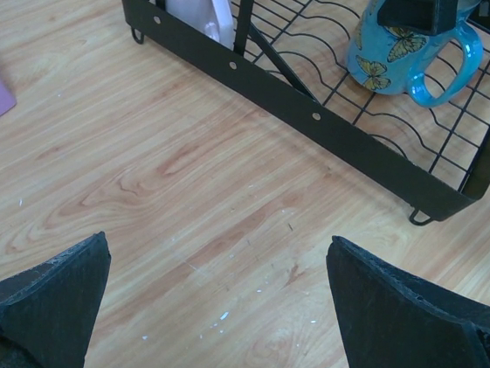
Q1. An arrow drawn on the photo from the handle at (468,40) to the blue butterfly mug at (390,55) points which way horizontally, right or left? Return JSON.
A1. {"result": "left"}

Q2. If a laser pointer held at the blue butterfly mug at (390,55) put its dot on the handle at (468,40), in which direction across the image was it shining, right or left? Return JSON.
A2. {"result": "right"}

